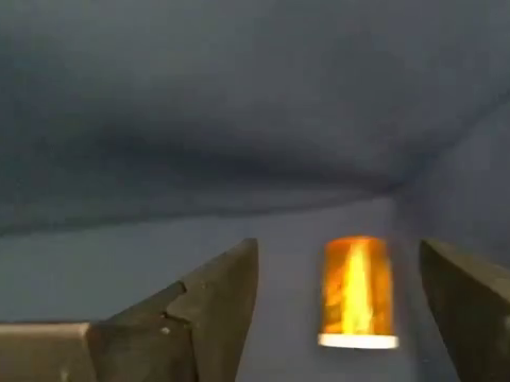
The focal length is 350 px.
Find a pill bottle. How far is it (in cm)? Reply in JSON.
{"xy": [356, 292], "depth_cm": 22.7}
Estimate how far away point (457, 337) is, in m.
0.084
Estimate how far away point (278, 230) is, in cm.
27.2
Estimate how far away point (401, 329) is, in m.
0.258
